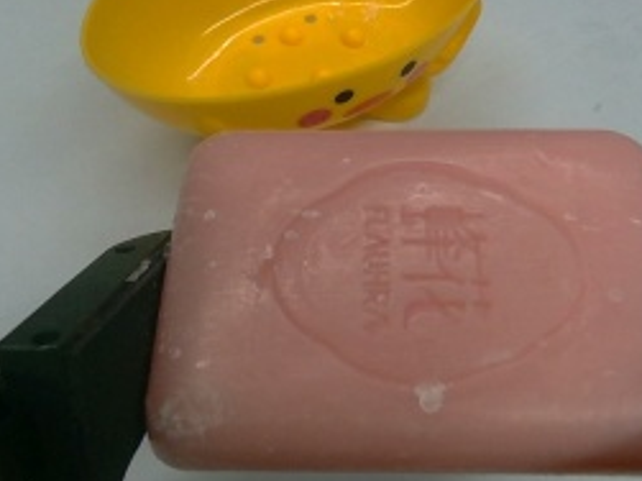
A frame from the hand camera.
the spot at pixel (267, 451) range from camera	0.07 m
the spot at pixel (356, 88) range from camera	0.15 m
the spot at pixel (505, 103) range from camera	0.21 m
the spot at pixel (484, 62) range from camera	0.22 m
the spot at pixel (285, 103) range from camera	0.14 m
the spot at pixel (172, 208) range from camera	0.19 m
